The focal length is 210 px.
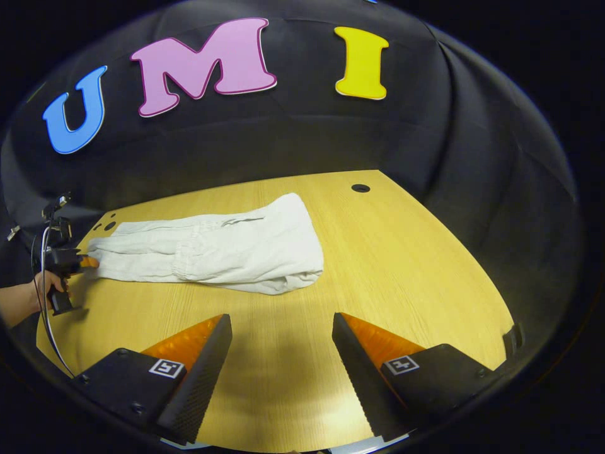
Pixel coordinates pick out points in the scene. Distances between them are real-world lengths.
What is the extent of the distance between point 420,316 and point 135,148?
80.6 cm

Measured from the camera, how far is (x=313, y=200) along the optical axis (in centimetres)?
52.9

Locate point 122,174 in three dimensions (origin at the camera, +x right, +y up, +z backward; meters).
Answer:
(-0.581, 0.207, -0.442)

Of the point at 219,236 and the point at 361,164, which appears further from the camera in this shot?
the point at 361,164

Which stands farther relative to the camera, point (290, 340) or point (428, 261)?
point (428, 261)

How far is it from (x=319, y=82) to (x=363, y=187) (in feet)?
1.20

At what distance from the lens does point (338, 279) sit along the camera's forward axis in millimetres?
324

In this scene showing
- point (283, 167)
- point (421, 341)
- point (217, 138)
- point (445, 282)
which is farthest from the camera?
point (283, 167)

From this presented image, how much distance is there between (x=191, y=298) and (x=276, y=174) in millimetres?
483

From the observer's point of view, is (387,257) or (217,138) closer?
(387,257)

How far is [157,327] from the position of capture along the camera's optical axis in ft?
0.75

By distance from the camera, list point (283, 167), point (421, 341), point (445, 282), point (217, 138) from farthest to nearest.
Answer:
1. point (283, 167)
2. point (217, 138)
3. point (445, 282)
4. point (421, 341)

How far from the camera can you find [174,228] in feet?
1.42

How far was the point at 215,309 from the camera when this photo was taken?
0.27 meters

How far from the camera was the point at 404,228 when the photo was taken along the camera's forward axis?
0.42 m

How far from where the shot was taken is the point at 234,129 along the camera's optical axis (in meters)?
0.46

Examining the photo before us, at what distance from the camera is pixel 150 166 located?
464 millimetres

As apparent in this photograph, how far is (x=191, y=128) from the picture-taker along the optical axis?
16.49 inches

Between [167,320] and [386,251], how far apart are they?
42.2 cm

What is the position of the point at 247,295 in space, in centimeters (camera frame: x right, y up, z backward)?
(-8.6, -12.6, -30.0)

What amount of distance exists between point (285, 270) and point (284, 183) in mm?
383

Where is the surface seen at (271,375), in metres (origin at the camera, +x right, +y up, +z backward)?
(-0.032, -0.215, -0.189)

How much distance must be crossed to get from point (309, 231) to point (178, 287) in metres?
0.27
